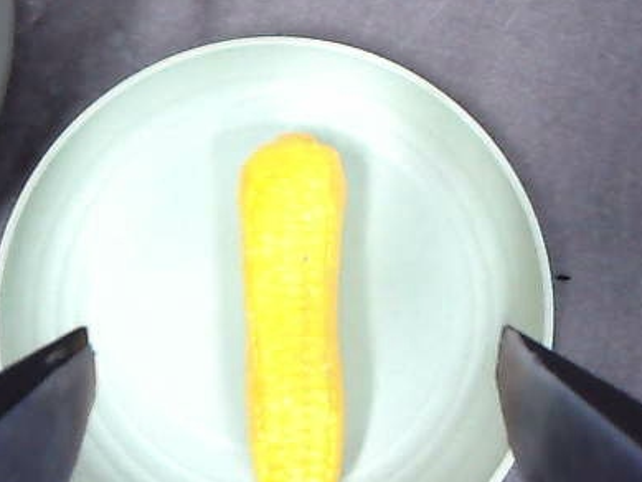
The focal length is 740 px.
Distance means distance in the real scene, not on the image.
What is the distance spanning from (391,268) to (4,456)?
211 mm

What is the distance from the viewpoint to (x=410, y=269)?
0.295m

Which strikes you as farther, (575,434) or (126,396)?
(126,396)

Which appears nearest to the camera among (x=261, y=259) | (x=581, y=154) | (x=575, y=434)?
(x=575, y=434)

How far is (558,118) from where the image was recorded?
311 millimetres

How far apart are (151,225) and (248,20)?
101 millimetres

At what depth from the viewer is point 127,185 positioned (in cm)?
29.9

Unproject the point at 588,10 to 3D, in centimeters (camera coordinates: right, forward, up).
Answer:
(11.5, 32.1, 9.9)

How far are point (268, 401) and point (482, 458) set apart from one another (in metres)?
0.079

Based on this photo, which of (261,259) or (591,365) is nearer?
(261,259)

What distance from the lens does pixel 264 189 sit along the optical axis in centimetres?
26.4

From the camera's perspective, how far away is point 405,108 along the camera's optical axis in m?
0.294

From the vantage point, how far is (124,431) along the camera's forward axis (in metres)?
0.284

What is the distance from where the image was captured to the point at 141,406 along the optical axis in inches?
11.27

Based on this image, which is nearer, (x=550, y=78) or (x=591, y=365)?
(x=591, y=365)

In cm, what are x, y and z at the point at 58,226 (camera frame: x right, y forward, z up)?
(-10.3, 29.0, 0.6)

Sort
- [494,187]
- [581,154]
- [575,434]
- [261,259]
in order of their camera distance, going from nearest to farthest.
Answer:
[575,434], [261,259], [494,187], [581,154]

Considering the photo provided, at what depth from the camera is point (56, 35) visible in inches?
12.67

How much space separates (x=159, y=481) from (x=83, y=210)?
10.8 cm

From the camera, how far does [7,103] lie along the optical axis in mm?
316

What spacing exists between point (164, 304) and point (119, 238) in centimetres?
3.3

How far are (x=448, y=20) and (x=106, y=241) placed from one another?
173mm

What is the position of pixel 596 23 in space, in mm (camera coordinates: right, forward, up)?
(118, 319, 93)
